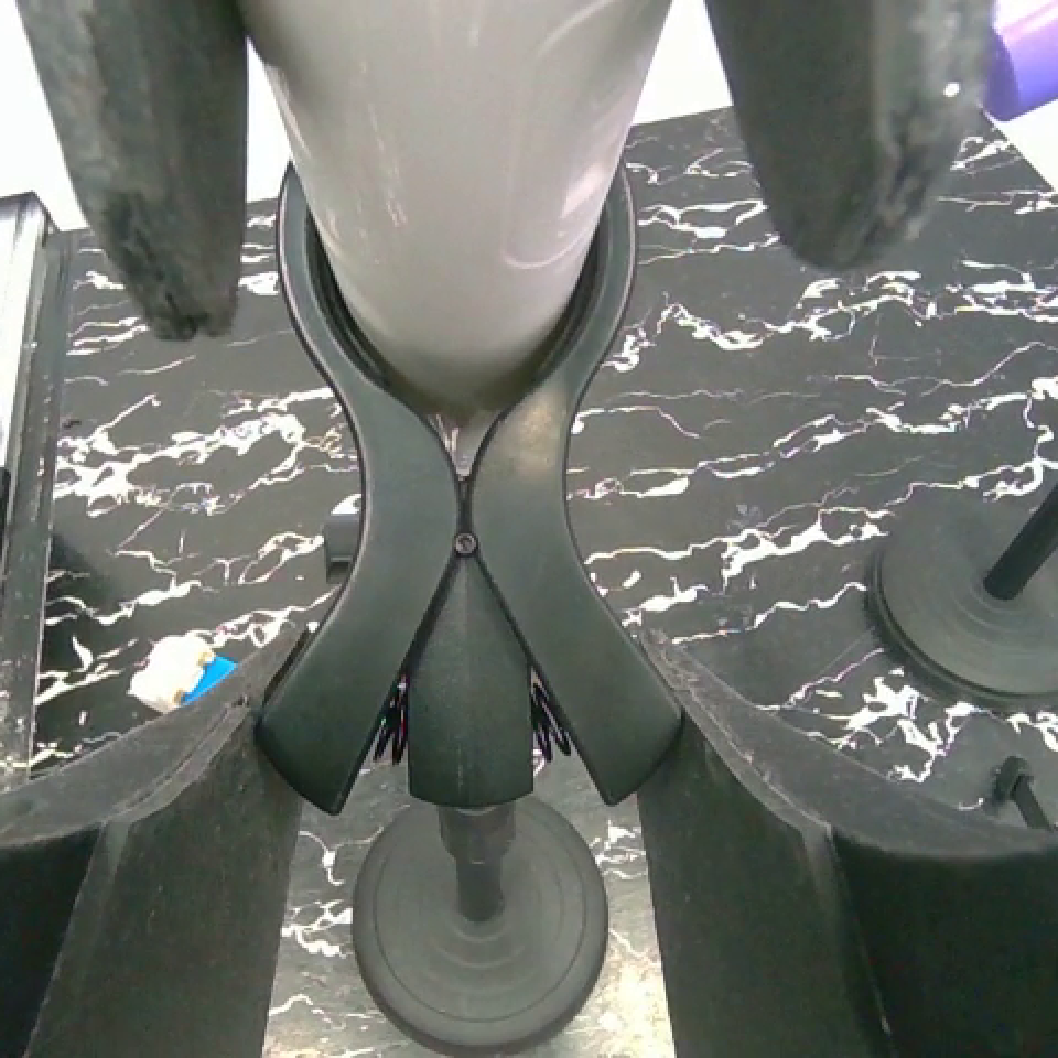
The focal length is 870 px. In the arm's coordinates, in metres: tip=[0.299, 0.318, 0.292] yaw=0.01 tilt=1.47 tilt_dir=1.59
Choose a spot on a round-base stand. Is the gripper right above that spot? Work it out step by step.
Round-base stand: pixel (1021, 651)
Where the gripper would land: (473, 652)
Error right in the picture ≈ 0.238 m
Error up in the picture ≈ 0.118 m
Picture right, in the arm's axes = (cos(yaw), sin(yaw)) = (cos(0.01), sin(0.01)) = (1.000, 0.010)
Picture up, in the arm's axes = (-sin(yaw), cos(yaw)) = (-0.010, 1.000)
Move = error right * picture right + error up * picture up = 0.238 * (1.000, 0.010) + 0.118 * (-0.010, 1.000) = (0.237, 0.120) m
Goal = tip + move = (0.299, 0.318) + (0.237, 0.120) = (0.536, 0.438) m
Length of the move = sqrt(0.237^2 + 0.120^2) = 0.266 m
Lined up (within 0.02 m)? 0.266 >= 0.02, so no
